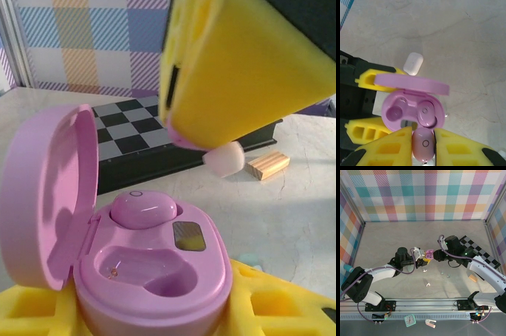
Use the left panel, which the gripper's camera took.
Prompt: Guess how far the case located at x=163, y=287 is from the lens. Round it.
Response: ~0.07 m

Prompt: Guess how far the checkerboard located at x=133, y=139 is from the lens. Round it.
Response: ~0.41 m

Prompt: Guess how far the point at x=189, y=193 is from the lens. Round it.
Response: ~0.39 m

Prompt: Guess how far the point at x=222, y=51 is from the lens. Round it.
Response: ~0.06 m

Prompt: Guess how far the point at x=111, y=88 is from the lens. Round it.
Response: ~0.72 m

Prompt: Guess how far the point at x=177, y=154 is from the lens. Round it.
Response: ~0.41 m

